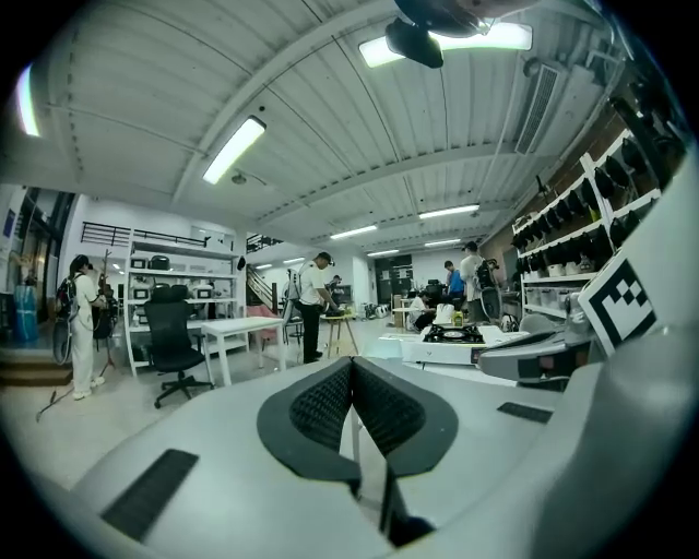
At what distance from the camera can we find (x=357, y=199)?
10.840ft

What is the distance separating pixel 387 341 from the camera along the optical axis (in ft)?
2.263

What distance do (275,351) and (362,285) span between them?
3823 mm

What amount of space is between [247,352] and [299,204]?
123.27 inches

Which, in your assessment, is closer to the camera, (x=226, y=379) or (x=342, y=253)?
(x=226, y=379)

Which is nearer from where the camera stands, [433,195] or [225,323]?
[225,323]

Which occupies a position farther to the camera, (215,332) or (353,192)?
(353,192)

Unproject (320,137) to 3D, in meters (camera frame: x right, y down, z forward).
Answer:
(-0.359, -1.755, 1.688)

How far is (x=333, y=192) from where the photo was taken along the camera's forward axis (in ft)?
8.867

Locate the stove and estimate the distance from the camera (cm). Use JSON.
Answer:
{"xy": [452, 337], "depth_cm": 54.6}

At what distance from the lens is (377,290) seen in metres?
6.145

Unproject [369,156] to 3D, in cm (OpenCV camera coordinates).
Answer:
(30.1, -176.5, 210.1)

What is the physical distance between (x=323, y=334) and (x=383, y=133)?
4.135 meters

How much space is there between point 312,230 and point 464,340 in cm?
483.5

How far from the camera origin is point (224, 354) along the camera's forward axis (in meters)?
1.297

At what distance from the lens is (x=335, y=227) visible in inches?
186.17

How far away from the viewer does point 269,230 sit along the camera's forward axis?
4.072 meters

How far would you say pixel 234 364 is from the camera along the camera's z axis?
7.305 ft
